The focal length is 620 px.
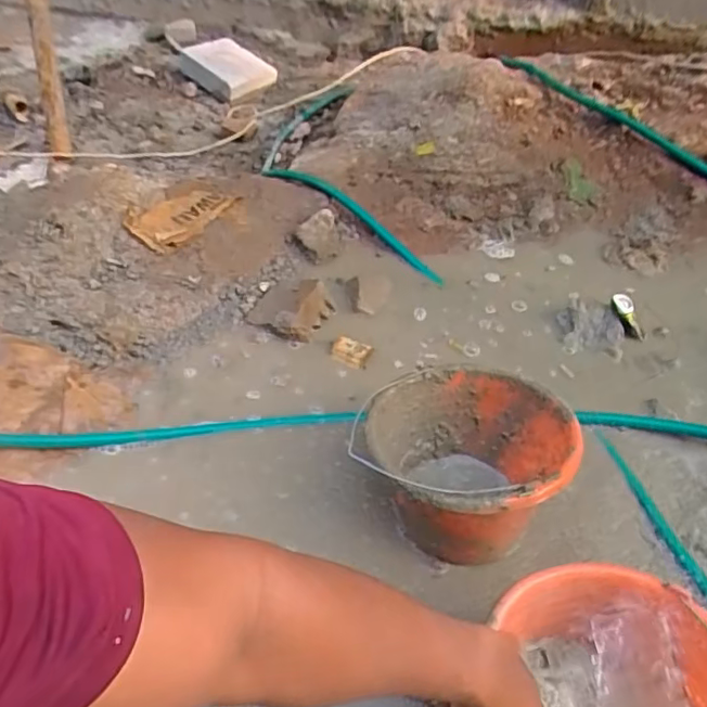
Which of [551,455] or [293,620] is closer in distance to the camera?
[293,620]

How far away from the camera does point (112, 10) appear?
2148 mm

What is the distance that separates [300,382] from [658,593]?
0.543 meters

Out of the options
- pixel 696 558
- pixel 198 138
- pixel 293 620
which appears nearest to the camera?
pixel 293 620

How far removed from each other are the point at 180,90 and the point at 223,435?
144.5 centimetres

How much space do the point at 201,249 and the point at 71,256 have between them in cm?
21.7

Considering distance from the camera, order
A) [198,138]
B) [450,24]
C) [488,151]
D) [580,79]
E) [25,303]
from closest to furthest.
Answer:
[25,303], [488,151], [580,79], [198,138], [450,24]

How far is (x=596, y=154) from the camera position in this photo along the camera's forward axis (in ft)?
4.378

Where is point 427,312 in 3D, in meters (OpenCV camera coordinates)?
(0.125, -0.069, 1.042)

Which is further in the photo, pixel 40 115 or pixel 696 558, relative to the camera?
pixel 40 115

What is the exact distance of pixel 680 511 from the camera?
2.602 feet

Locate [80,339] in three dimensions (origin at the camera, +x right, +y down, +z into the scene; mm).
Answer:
(-418, -21, 944)

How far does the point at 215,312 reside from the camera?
103.1 centimetres

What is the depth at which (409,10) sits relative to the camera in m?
2.157

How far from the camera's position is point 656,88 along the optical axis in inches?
58.61

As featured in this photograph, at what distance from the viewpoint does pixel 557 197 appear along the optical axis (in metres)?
1.254

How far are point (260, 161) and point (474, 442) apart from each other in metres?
1.077

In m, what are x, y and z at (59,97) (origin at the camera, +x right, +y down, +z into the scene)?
(-0.753, -0.656, 1.577)

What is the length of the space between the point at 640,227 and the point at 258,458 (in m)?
0.870

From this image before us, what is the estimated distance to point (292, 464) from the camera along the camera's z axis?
32.40 inches

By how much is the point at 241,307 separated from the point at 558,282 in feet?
1.836

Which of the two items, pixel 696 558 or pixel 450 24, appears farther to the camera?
pixel 450 24

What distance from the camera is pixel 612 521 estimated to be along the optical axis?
2.541 ft
